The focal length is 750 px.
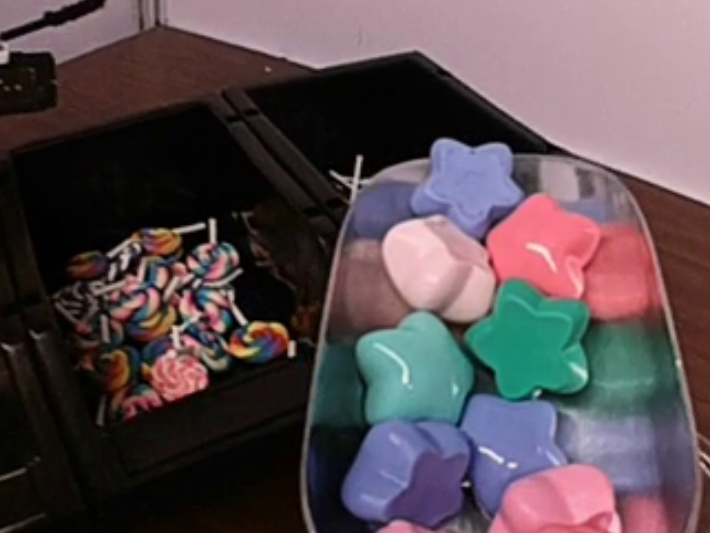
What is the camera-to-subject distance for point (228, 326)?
1.130 feet

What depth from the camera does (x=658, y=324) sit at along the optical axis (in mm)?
116

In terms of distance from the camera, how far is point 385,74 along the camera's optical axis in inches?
16.10

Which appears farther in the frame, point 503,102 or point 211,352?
point 503,102

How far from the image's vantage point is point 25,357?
0.236 m

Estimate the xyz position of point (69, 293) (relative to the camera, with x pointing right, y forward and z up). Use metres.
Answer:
(-0.140, 0.350, -0.012)

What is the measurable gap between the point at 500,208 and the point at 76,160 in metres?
0.270

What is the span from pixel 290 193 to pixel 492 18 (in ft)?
1.370

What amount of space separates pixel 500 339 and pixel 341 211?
16.7cm

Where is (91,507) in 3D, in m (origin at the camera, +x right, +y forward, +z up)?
(-0.092, 0.237, -0.080)

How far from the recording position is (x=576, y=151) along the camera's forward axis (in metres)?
0.647

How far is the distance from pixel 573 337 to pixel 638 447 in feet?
0.080

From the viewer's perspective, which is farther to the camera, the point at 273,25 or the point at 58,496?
the point at 273,25

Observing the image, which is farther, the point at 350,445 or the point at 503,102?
the point at 503,102

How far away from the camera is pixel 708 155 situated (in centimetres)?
57.0

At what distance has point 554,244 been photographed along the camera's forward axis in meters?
0.136

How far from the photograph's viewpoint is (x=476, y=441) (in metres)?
0.119

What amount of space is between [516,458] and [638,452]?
19mm

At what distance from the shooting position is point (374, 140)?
0.430 m

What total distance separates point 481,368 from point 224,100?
0.271 m

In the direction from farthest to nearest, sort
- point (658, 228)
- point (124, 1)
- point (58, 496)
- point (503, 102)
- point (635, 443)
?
1. point (124, 1)
2. point (503, 102)
3. point (658, 228)
4. point (58, 496)
5. point (635, 443)

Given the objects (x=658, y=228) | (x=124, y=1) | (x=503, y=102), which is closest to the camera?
(x=658, y=228)

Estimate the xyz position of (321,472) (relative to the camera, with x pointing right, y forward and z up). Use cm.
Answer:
(-0.5, 10.6, -3.0)
